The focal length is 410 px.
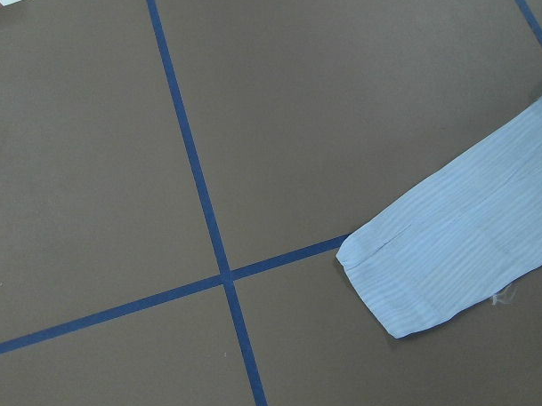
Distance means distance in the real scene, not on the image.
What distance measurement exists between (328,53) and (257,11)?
0.101 meters

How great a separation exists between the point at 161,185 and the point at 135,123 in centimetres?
7.9

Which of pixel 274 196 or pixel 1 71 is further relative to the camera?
pixel 1 71

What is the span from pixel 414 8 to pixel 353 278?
1.041 ft

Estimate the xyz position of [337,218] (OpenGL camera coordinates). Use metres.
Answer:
(0.066, -0.016, -0.413)

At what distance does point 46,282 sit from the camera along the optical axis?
0.410 meters

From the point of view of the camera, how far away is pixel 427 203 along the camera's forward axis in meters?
0.410

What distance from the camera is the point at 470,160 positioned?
16.52 inches

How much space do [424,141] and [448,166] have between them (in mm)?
35

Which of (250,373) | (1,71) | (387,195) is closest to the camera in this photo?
(250,373)

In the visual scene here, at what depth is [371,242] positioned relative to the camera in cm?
39.9

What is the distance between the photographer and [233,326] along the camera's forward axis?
39.0cm

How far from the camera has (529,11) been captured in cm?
46.4

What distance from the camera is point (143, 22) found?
48.8 cm

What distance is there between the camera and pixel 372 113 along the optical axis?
1.448 ft

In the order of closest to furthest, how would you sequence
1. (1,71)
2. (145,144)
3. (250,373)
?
1. (250,373)
2. (145,144)
3. (1,71)

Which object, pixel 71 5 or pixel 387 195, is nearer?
pixel 387 195

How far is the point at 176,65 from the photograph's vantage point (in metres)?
0.471

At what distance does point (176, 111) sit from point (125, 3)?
162 millimetres

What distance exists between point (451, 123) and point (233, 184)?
0.236 metres

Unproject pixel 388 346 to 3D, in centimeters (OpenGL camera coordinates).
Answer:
(10.7, -13.1, -37.8)

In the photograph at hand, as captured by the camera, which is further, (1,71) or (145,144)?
(1,71)

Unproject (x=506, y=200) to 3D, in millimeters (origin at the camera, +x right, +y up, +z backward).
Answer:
(231, 3, -406)
